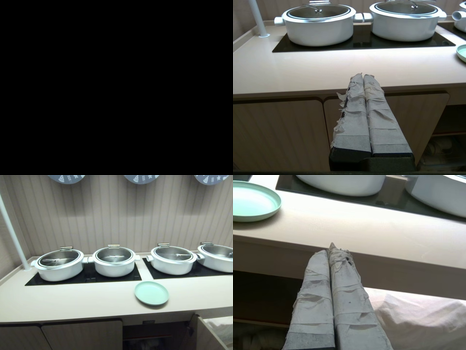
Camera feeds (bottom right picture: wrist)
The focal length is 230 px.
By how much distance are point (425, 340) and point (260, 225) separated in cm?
71.7

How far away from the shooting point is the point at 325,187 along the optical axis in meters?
0.750

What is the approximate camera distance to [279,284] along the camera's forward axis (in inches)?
38.42

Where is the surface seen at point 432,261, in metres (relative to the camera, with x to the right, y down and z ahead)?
(0.186, -0.002, 0.572)

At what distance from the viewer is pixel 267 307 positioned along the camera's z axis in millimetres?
867

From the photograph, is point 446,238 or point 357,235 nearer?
point 357,235

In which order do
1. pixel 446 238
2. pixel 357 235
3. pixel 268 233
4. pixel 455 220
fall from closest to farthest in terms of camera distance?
pixel 268 233 → pixel 357 235 → pixel 446 238 → pixel 455 220

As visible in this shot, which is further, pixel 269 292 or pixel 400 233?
pixel 269 292

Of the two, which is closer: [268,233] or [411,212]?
[268,233]

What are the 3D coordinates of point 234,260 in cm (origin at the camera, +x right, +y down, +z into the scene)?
(-26.0, -0.5, 50.0)

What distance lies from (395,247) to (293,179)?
0.444 metres

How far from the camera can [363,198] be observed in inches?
31.52

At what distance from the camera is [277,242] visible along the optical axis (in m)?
0.474

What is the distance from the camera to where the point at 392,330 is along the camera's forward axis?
0.832 meters

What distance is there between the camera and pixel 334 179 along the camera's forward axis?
723 millimetres

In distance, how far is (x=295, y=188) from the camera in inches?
28.90

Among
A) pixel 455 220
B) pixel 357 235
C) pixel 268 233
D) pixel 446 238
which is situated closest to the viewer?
pixel 268 233

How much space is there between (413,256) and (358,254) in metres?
0.132

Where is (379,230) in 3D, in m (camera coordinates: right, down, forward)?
(0.074, -0.082, 0.637)

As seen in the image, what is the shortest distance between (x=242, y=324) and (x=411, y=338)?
2.239ft

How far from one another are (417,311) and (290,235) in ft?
1.873

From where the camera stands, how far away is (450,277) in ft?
1.968

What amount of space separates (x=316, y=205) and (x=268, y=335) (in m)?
0.663
